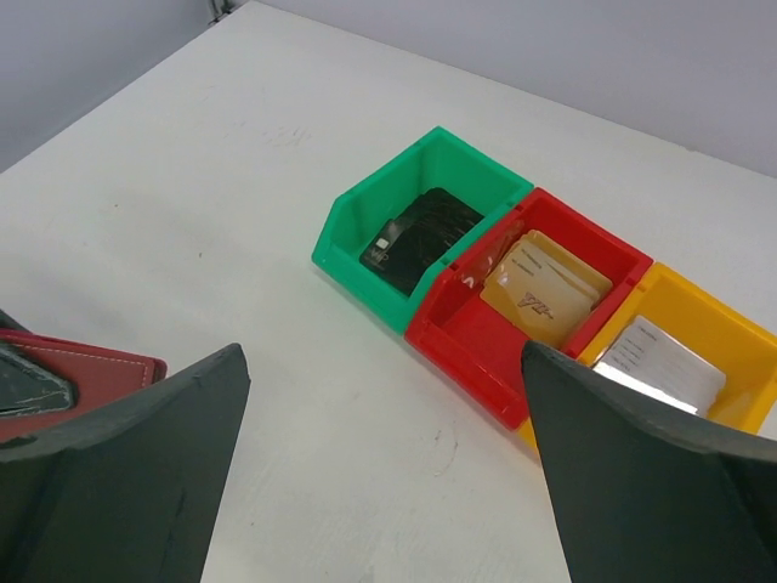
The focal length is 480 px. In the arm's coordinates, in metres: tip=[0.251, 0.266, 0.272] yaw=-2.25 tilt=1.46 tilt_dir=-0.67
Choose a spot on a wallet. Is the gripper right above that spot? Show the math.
Wallet: at (90, 377)
Going straight down, the gripper lands at: (394, 501)
Offset right in the image ~ -0.143 m
Offset up in the image ~ 0.023 m
Image right, in the arm's axes = (cos(yaw), sin(yaw)) = (cos(-2.25), sin(-2.25)) = (-0.628, -0.778)
Image up, in the arm's axes = (-sin(yaw), cos(yaw)) = (0.778, -0.628)
Move = offset right * image right + offset up * image up = -0.143 * (-0.628, -0.778) + 0.023 * (0.778, -0.628) = (0.108, 0.097) m
Goal = tip + move = (0.251, 0.266) + (0.108, 0.097) = (0.359, 0.363) m
Length of the move = sqrt(0.108**2 + 0.097**2) = 0.145 m
Lined up (within 0.02 m)? 0.145 >= 0.02, so no
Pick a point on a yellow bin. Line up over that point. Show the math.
Yellow bin: at (735, 345)
Going straight down, the gripper lands at: (394, 501)
Offset right in the image ~ 0.271 m
Offset up in the image ~ 0.106 m
Image right, in the arm's axes = (cos(yaw), sin(yaw)) = (cos(-2.25), sin(-2.25)) = (-0.628, -0.778)
Image up, in the arm's axes = (-sin(yaw), cos(yaw)) = (0.778, -0.628)
Move = offset right * image right + offset up * image up = 0.271 * (-0.628, -0.778) + 0.106 * (0.778, -0.628) = (-0.088, -0.277) m
Goal = tip + move = (0.251, 0.266) + (-0.088, -0.277) = (0.163, -0.011) m
Length of the move = sqrt((-0.088)**2 + (-0.277)**2) = 0.291 m
Lined up to begin with (within 0.02 m)? 0.291 >= 0.02, so no
